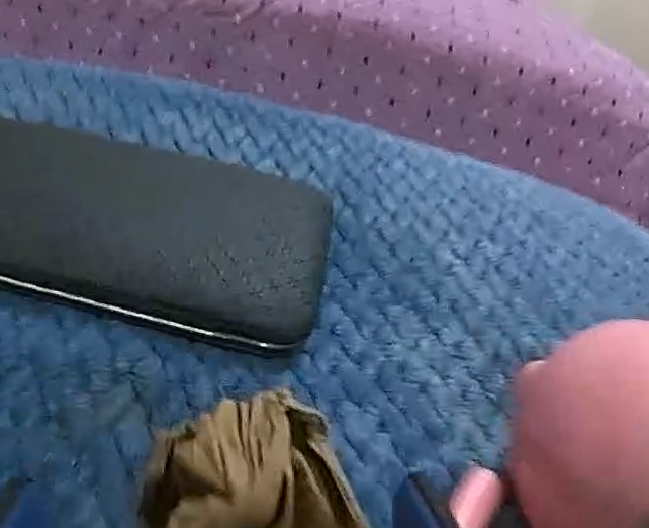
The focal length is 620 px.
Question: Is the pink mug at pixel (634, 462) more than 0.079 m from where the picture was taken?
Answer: Yep

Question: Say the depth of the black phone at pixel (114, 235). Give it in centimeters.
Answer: 19.5 cm

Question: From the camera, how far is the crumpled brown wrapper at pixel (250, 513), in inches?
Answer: 4.3 in

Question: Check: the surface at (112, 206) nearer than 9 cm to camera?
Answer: Nope

